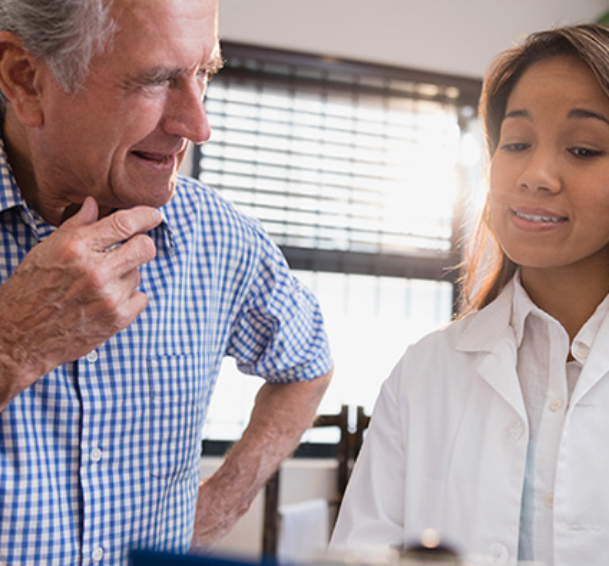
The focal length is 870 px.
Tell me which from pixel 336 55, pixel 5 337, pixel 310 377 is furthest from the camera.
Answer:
pixel 336 55

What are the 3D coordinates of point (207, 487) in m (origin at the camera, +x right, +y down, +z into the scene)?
(-0.15, 0.32, 1.34)

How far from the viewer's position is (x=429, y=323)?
3.24 meters

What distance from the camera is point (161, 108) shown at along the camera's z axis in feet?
3.43

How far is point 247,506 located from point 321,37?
6.84 feet

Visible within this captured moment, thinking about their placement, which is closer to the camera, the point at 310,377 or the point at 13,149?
the point at 13,149

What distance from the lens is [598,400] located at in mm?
1008

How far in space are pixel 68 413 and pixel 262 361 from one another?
39 centimetres

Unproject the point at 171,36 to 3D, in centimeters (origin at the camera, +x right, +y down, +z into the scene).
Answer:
(-15, -28, 101)

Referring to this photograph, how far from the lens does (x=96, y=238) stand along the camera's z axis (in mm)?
964

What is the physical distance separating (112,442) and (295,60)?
7.30 ft

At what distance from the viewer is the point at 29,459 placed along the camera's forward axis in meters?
0.98

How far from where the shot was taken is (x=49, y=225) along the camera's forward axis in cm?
110

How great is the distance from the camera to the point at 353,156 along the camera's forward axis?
315cm

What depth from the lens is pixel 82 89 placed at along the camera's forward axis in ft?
3.36

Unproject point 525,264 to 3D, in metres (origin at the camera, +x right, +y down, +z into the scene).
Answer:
(0.27, -0.02, 1.08)

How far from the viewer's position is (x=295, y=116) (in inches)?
123

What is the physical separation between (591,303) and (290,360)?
47cm

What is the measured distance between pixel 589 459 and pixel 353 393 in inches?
83.9

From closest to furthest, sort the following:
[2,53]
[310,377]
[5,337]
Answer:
[5,337], [2,53], [310,377]

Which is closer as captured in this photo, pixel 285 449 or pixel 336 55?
pixel 285 449

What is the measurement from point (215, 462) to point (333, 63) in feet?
4.66
